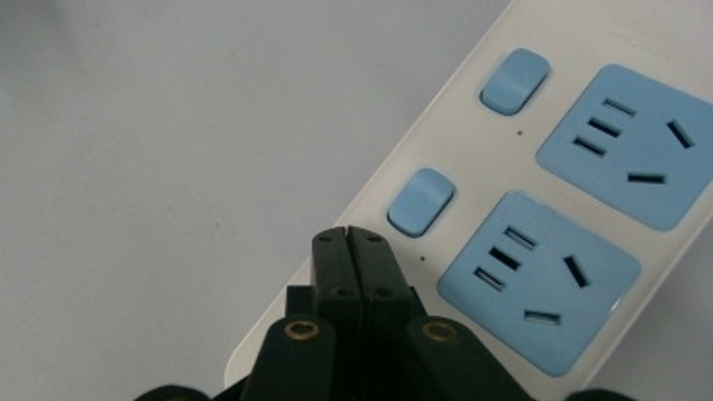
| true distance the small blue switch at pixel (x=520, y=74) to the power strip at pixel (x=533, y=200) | 3.5 centimetres. |
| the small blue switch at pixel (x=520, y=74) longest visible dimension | 1.9 centimetres. |
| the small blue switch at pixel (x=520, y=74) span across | 1.1 centimetres. |
